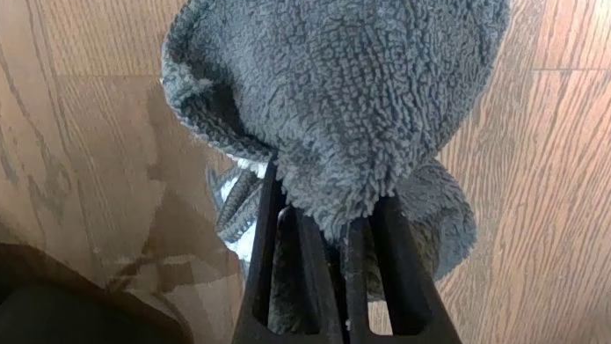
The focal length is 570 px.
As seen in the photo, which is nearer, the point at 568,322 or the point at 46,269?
the point at 46,269

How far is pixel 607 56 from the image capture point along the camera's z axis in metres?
0.457

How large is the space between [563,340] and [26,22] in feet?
1.946

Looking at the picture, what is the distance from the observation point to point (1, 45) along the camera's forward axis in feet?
1.417

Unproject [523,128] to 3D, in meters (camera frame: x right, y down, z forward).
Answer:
(0.182, -0.037, 0.486)

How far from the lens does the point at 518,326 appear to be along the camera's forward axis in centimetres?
59.6

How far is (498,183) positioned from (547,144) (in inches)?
2.04

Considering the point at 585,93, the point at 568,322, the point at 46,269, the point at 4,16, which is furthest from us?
the point at 568,322

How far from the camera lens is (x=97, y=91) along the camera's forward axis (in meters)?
0.453

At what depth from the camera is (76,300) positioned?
1.728ft

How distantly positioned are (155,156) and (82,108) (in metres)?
0.071

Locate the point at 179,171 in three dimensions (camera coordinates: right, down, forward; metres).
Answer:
(-0.111, -0.002, 0.490)

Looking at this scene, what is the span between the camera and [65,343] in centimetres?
45.5

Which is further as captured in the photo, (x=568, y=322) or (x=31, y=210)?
(x=568, y=322)

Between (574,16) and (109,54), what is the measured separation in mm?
359

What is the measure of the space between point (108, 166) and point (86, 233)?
0.251 ft

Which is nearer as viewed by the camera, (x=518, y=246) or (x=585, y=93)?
(x=585, y=93)

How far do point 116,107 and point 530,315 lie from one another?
45.2 centimetres

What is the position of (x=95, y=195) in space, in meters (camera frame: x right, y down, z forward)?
(-0.189, 0.020, 0.500)

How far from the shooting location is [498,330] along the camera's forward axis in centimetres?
59.7

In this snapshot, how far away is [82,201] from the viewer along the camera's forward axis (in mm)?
502

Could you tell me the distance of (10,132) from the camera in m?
0.467

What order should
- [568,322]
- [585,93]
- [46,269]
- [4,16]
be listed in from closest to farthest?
[4,16], [585,93], [46,269], [568,322]
